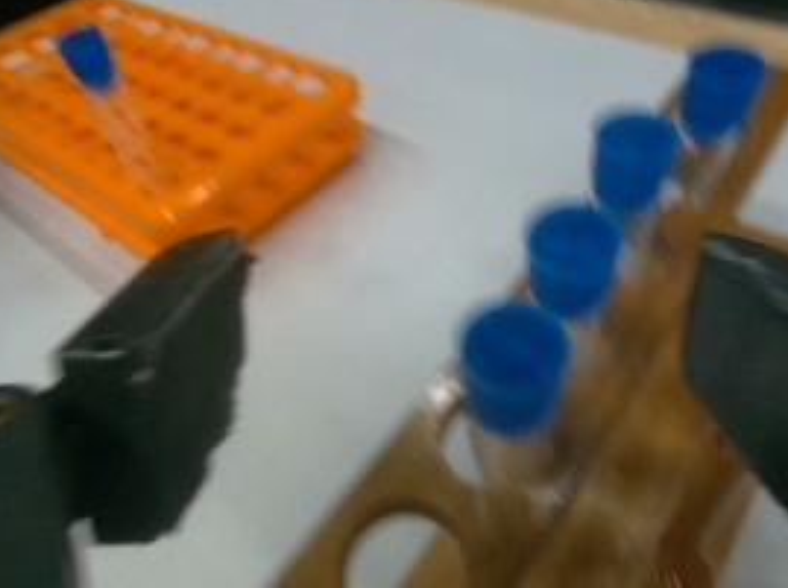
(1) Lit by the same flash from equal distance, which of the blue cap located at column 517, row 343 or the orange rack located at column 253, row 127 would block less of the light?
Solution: the blue cap
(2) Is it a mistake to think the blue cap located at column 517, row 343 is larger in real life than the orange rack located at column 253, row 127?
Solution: yes
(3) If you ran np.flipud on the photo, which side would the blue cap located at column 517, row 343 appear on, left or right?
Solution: right
